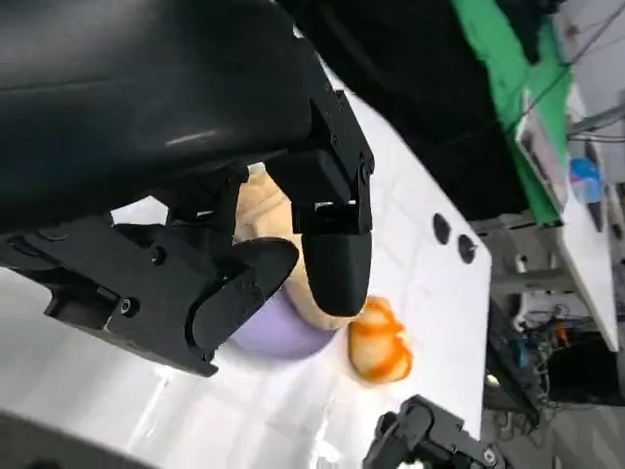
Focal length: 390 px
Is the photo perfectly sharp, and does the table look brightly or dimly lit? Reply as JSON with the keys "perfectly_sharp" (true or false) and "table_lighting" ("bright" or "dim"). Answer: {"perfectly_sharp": false, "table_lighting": "bright"}
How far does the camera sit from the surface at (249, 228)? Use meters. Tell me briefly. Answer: Somewhere near 0.366m.
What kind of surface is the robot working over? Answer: A white tabletop
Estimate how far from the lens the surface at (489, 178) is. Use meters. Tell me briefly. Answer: Roughly 0.961m from the viewpoint.
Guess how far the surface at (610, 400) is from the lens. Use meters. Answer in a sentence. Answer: That's 1.899m.
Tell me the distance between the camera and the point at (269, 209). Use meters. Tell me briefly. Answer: Roughly 0.350m.
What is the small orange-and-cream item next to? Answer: It is next to a purple, rounded object that is partly hidden by the gripper.
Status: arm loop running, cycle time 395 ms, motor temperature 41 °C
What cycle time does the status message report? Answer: 395 ms
